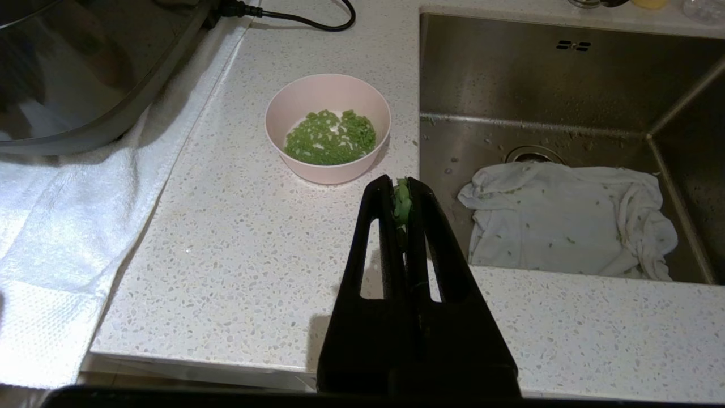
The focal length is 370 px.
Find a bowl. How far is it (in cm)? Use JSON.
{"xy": [336, 92], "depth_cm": 37.8}
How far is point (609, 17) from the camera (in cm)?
51.3
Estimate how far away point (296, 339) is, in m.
0.28
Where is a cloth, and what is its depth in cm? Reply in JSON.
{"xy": [570, 220], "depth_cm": 55.3}
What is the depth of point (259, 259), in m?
0.31
